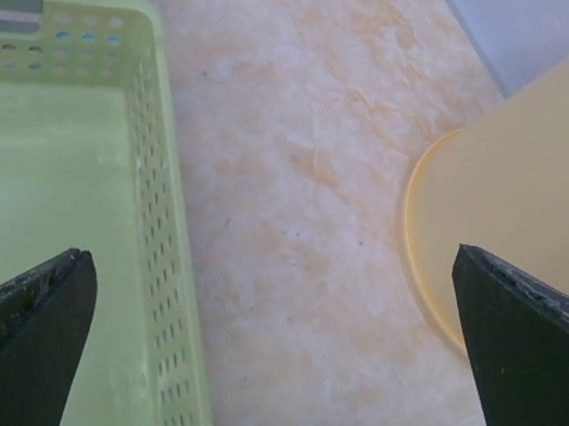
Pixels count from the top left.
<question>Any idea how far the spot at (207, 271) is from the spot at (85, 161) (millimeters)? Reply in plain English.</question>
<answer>I get 114 millimeters.</answer>
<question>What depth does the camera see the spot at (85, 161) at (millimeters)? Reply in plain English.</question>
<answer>Looks like 420 millimeters.</answer>
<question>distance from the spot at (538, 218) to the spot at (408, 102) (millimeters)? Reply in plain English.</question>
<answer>approx 226 millimeters</answer>
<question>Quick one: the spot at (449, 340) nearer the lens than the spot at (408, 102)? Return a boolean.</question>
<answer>true</answer>
